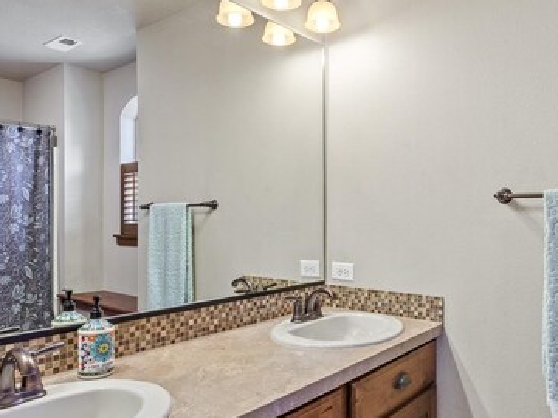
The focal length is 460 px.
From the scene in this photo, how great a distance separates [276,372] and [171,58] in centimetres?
116

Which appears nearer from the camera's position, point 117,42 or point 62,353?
point 62,353

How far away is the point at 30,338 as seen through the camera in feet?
4.22

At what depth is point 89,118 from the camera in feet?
4.97

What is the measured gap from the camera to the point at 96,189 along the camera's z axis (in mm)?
1535

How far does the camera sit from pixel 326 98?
216 cm

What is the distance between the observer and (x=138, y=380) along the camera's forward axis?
4.05 feet

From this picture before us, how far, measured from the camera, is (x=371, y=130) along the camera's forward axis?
1.98m

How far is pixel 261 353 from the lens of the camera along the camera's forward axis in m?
1.45

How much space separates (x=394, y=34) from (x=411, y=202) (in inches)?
27.9

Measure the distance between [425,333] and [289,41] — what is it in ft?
4.55

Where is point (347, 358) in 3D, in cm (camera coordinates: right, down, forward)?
(21, 45, 136)

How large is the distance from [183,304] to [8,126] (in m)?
0.74

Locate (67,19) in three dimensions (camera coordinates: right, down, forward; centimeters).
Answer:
(-60, -55, 147)

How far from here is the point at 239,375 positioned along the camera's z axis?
126 cm

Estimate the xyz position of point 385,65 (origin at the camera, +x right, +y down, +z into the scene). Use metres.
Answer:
(0.46, -0.61, 1.94)

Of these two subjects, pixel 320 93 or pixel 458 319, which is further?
pixel 320 93

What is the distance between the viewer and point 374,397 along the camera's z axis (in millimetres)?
1394

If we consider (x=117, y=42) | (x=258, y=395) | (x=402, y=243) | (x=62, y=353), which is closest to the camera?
(x=258, y=395)

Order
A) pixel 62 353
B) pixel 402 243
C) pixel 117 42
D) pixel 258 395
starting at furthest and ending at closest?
pixel 402 243
pixel 117 42
pixel 62 353
pixel 258 395

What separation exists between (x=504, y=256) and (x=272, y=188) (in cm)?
103

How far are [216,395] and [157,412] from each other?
162 mm

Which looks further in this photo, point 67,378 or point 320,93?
point 320,93
